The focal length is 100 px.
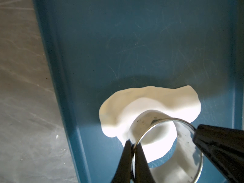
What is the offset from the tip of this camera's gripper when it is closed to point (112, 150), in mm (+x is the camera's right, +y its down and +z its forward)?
(-21, 28, 49)

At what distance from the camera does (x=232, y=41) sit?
0.143 meters

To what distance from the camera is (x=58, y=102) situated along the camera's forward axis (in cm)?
12.1

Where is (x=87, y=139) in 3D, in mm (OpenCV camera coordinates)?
(-44, 58, 139)

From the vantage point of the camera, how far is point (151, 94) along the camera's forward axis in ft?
0.454

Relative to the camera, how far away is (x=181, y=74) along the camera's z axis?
5.48 inches

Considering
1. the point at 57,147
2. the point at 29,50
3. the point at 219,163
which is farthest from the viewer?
the point at 57,147

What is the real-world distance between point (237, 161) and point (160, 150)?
8.2cm

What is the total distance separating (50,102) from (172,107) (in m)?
0.160

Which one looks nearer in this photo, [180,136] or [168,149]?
[180,136]

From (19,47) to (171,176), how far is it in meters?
0.204

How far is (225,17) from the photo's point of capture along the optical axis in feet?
0.444

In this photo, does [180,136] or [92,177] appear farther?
[92,177]

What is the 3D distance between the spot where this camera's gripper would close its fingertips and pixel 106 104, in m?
0.057

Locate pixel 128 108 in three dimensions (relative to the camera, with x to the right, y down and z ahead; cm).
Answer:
(1.0, 2.1, 13.7)

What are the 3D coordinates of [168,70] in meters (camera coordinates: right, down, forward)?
(0.065, -0.028, 0.136)

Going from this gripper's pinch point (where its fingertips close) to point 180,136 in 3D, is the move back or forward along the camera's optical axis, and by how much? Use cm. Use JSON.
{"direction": "forward", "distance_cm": 2.3}

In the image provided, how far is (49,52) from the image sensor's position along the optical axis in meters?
0.113

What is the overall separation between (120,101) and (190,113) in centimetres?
11.1

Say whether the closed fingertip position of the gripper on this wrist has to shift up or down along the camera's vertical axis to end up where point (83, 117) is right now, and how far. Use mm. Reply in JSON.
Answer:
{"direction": "up", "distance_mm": 18}

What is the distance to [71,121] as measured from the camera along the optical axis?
130mm

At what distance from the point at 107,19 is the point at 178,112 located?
0.495ft

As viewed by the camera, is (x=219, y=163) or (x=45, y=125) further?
(x=45, y=125)

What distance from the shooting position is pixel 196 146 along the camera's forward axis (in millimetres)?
95

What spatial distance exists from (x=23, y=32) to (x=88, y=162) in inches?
6.32

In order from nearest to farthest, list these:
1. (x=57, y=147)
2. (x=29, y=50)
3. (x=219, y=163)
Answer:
1. (x=219, y=163)
2. (x=29, y=50)
3. (x=57, y=147)

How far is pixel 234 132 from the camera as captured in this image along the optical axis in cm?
6.8
